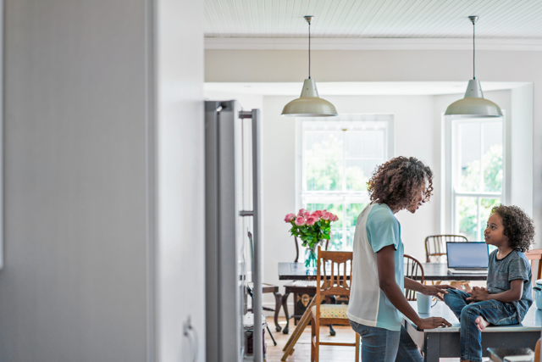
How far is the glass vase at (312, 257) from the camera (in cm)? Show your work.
Opposite edges: (316, 243), (313, 274)
Real size: about 26.6 cm
Size in pixels = sqrt((316 - 313)^2 + (274 - 243)^2) = 31 px
Focal length: about 420 px
Depth = focal length * real size / size in pixels = 420 * 26.6 / 31 = 360.4 cm
